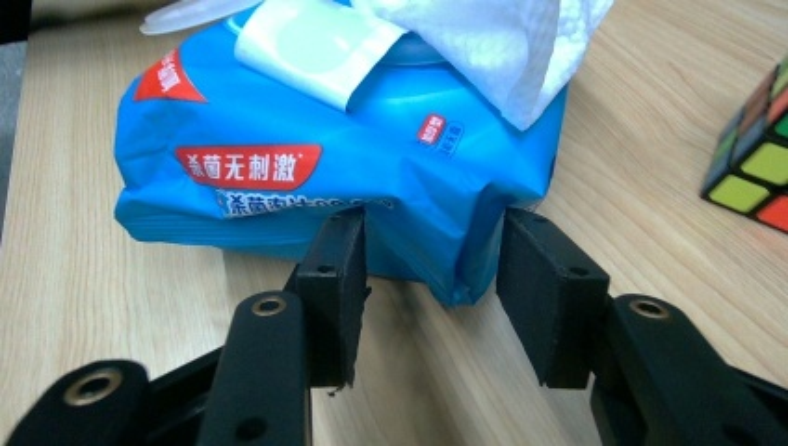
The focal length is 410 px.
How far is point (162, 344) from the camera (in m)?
0.139
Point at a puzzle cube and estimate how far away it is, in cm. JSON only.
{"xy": [746, 186], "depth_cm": 16.2}
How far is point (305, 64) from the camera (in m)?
0.099
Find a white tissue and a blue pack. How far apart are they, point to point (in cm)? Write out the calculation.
White tissue: pixel (513, 41), depth ≈ 9.1 cm
Blue pack: pixel (244, 160), depth ≈ 9.7 cm
Difference in the image plane ≈ 6.8 cm
Depth difference = 9.7 - 9.1 = 0.6 cm
Total distance = √(difference in the image plane² + depth difference²) = √(6.8² + 0.6²) = 6.8 cm
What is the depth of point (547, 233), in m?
0.085
